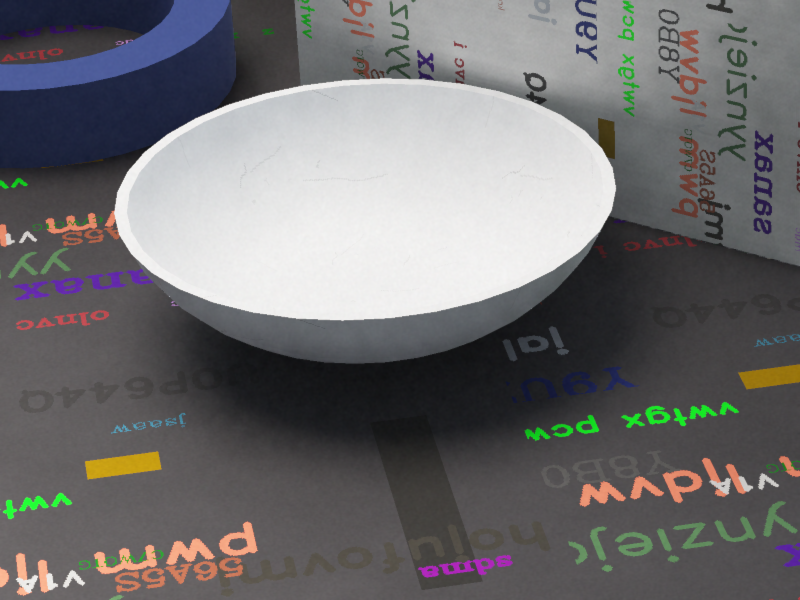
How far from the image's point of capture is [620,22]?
0.735m

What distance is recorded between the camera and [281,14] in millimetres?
885

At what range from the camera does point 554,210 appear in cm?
73.9

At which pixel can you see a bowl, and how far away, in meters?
[366, 216], 0.763 meters

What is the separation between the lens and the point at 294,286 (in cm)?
73.6

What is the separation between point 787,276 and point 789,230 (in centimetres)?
1.2

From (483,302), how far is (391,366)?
0.044m

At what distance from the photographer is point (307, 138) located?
76.9 cm

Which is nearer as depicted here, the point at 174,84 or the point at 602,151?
the point at 602,151

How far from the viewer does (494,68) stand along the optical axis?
2.507ft

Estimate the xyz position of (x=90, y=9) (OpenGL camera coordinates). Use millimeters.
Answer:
(-94, 88, -882)

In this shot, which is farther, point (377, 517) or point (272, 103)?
point (272, 103)

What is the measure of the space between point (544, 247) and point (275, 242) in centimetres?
7.2

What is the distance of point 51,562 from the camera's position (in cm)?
64.5

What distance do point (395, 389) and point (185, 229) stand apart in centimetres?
7.8

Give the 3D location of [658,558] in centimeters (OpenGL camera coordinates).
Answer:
(5.6, -5.6, -63.5)

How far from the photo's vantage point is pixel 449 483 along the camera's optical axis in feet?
2.178

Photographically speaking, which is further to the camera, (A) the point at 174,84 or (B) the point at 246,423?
(A) the point at 174,84
